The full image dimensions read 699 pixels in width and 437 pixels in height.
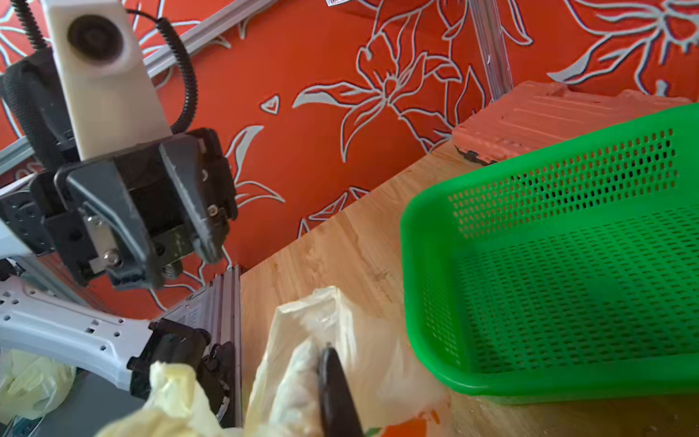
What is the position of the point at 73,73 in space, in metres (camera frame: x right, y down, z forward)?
(-0.135, -0.066, 0.138)

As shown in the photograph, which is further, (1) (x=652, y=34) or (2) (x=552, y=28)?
(2) (x=552, y=28)

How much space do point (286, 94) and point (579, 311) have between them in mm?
537

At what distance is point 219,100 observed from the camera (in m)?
0.566

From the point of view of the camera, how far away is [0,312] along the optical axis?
310 millimetres

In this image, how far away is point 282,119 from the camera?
628 millimetres

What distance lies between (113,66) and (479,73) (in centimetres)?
78.6

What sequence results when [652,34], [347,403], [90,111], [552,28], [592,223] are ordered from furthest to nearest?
1. [552,28]
2. [652,34]
3. [592,223]
4. [90,111]
5. [347,403]

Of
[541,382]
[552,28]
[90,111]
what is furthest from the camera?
[552,28]

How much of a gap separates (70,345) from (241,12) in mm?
511

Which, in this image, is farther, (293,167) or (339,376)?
(293,167)

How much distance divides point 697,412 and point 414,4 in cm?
64.4

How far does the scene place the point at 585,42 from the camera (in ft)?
1.779

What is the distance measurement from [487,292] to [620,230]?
0.152 meters

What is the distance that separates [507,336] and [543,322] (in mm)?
37

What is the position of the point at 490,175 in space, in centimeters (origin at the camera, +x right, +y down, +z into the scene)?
(16.9, -5.2, 40.6)

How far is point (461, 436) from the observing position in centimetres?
29.5

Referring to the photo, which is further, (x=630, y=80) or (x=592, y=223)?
(x=630, y=80)

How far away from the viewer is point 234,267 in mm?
600

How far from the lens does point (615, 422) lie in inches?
10.65

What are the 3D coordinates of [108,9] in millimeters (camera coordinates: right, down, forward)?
(-121, -98, 140)

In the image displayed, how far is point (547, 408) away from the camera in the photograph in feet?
0.939

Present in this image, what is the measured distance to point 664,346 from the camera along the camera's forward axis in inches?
11.46
